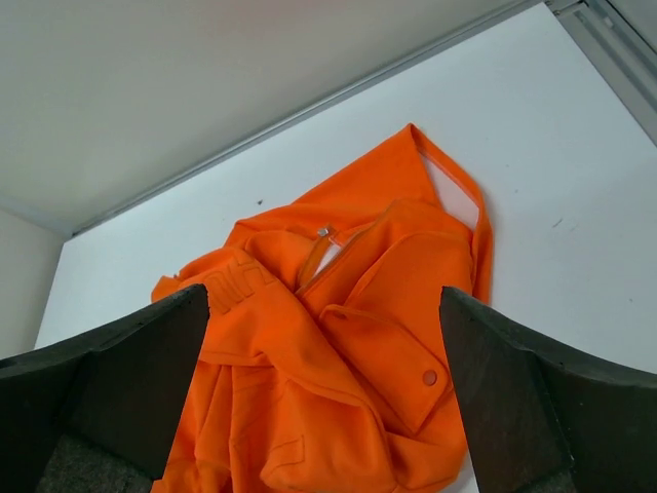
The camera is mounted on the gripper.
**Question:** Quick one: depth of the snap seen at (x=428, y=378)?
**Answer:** I'd say 15.8 inches.

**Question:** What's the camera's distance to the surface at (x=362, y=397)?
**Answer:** The depth is 15.4 inches.

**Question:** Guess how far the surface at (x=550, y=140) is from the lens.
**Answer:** Around 19.5 inches.

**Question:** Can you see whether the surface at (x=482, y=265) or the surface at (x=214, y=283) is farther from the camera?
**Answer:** The farther one is the surface at (x=214, y=283).

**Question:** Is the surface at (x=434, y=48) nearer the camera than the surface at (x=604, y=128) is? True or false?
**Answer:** False.

